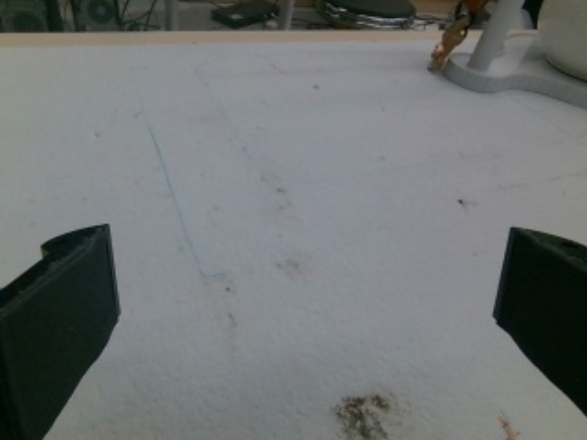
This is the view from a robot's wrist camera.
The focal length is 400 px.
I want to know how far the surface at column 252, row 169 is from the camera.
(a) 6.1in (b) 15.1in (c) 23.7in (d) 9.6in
(d)
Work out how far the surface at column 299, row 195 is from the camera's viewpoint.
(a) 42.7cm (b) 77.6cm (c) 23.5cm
(c)
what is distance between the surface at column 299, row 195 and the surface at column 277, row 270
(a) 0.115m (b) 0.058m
(b)
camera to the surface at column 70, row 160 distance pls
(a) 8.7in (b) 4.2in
(a)
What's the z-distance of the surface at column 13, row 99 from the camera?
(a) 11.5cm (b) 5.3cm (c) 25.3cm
(c)
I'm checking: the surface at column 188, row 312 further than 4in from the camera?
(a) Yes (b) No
(a)
